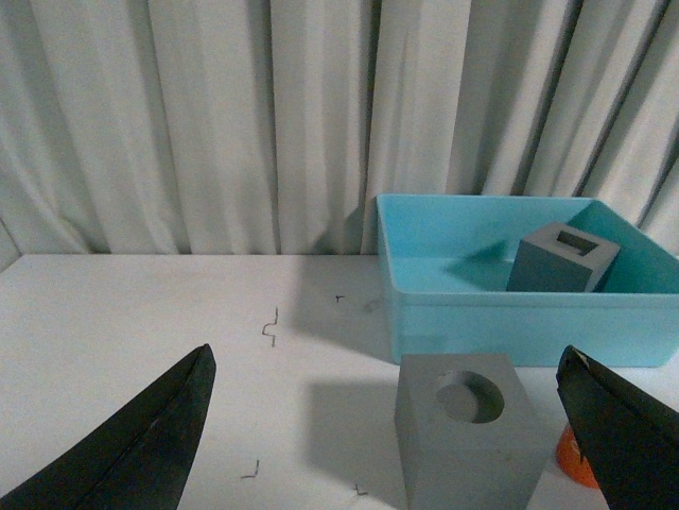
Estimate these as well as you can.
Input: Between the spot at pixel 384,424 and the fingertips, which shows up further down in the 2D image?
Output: The spot at pixel 384,424
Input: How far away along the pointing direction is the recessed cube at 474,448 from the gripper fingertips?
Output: 101 millimeters
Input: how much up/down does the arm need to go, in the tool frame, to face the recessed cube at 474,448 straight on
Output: Down by 177 millimeters
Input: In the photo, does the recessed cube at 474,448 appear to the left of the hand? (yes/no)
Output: No
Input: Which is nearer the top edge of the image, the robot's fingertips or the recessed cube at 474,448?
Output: The robot's fingertips
